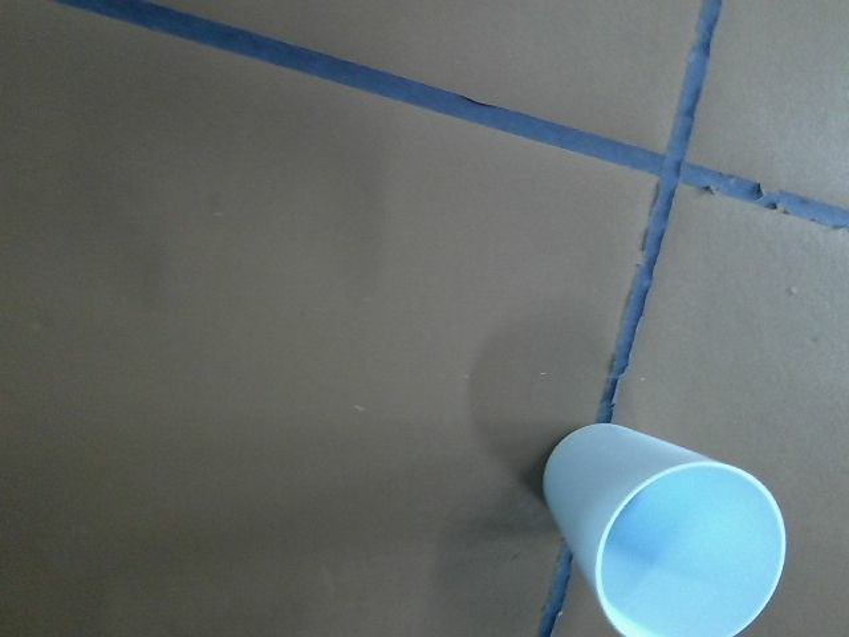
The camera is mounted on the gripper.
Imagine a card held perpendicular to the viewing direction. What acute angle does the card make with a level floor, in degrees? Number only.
11

